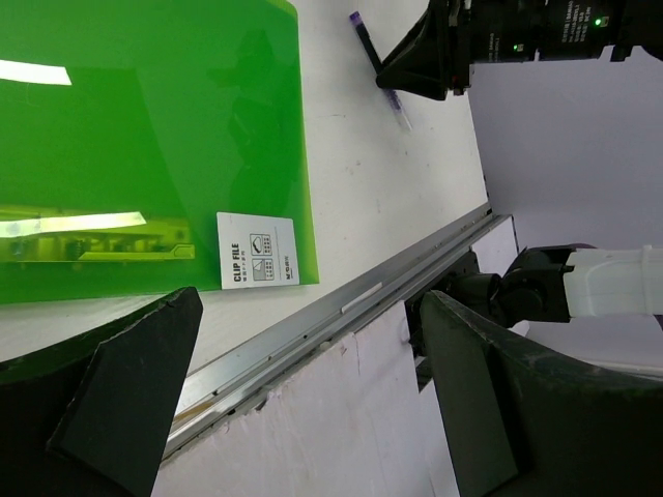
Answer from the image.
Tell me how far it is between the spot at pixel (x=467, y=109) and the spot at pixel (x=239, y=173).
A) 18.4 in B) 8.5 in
A) 18.4 in
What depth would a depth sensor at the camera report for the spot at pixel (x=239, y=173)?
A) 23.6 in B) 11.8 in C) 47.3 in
B) 11.8 in
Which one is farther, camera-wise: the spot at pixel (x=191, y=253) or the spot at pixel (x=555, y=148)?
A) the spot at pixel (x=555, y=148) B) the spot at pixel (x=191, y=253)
A) the spot at pixel (x=555, y=148)
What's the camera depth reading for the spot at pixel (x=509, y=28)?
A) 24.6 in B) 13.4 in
B) 13.4 in
